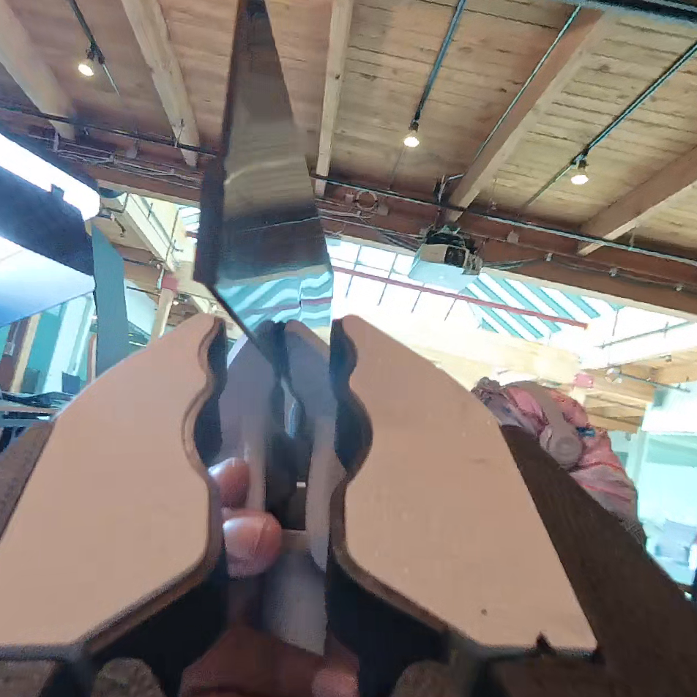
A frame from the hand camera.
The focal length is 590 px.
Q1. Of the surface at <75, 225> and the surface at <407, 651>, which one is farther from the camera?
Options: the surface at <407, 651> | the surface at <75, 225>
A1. the surface at <75, 225>

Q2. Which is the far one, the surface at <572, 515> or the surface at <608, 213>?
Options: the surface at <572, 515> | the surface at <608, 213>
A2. the surface at <608, 213>

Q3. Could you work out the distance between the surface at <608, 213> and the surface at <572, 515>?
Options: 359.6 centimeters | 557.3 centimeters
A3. 557.3 centimeters

